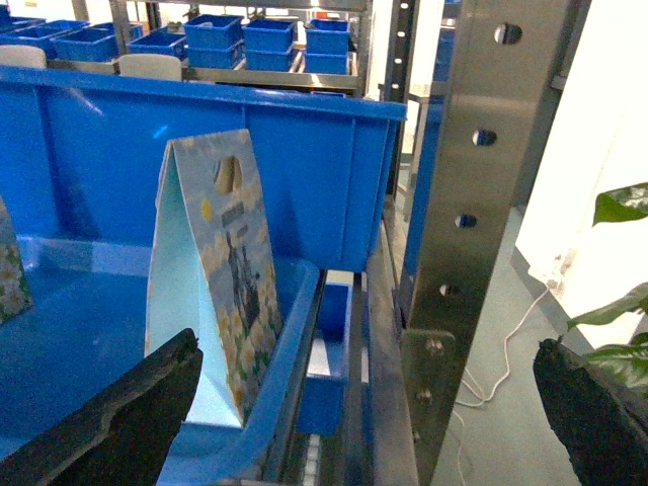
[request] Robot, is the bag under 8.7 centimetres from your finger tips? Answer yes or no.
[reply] no
